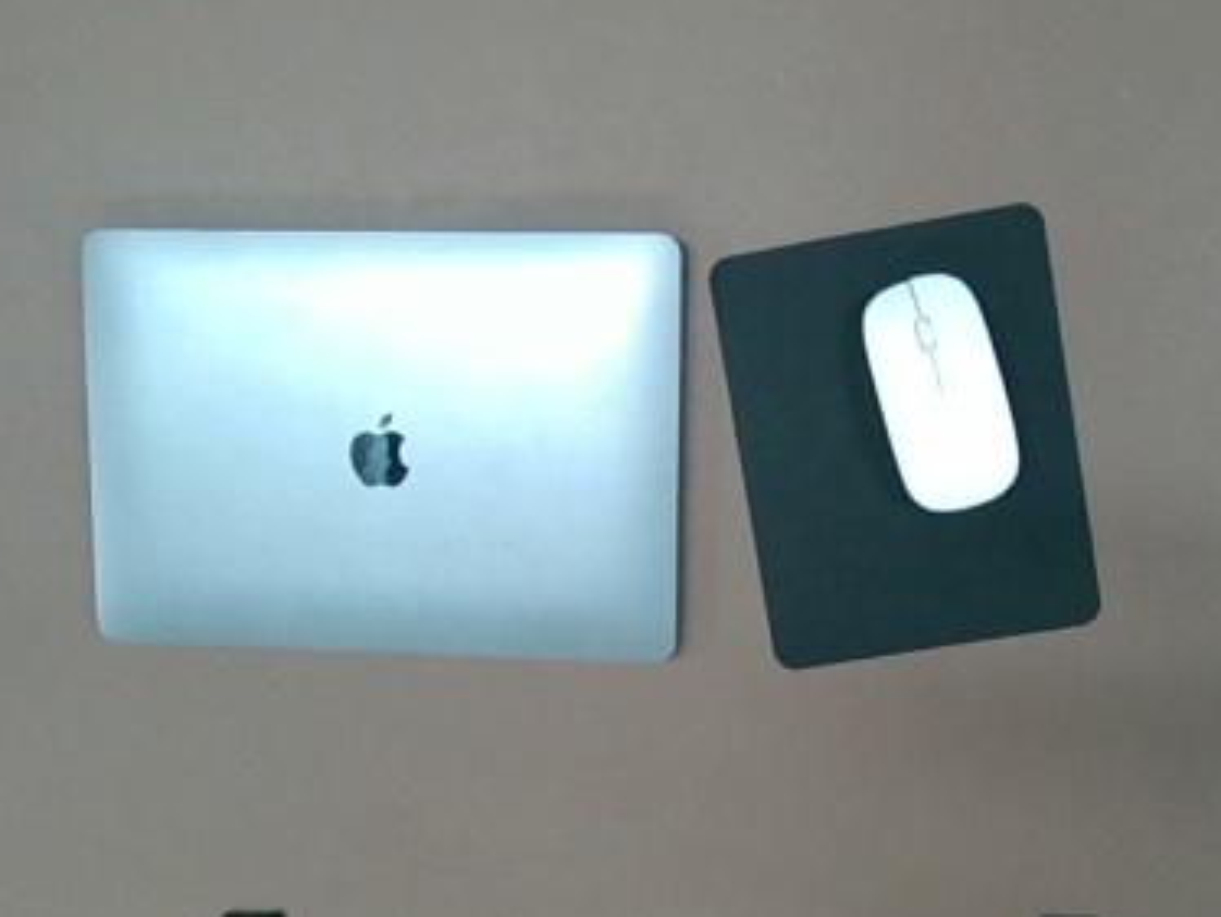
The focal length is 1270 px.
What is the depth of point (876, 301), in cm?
60.5
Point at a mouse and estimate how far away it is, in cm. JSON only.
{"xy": [938, 376], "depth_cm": 59.8}
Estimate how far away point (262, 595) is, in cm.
65.3
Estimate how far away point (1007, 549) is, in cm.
62.9
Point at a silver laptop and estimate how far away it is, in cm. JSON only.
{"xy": [386, 442], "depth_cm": 63.6}
